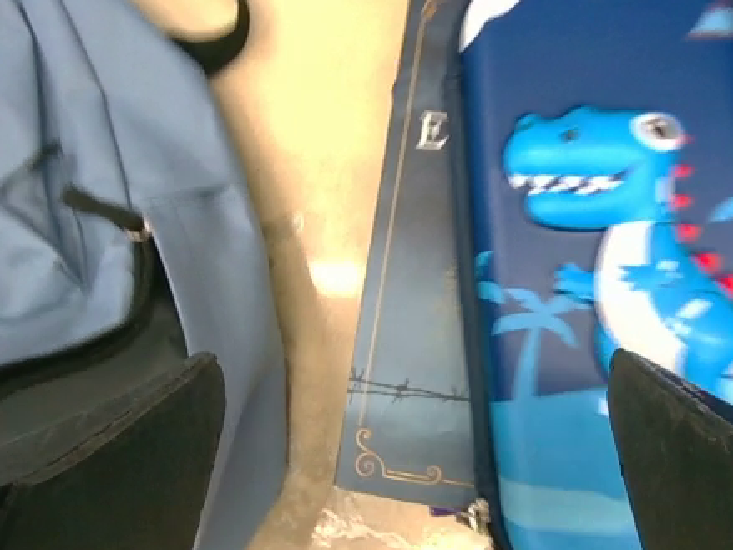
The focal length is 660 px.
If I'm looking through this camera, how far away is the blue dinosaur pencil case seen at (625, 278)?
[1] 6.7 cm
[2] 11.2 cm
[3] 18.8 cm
[3]
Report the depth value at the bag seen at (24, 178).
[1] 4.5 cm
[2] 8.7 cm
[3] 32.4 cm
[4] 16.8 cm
[3]
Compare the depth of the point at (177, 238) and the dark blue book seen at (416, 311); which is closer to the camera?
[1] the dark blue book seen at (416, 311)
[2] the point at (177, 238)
[1]
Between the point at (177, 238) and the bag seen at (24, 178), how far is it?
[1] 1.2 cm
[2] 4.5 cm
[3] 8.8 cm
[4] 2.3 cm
[3]
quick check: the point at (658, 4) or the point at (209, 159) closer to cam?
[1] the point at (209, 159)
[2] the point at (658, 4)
[2]
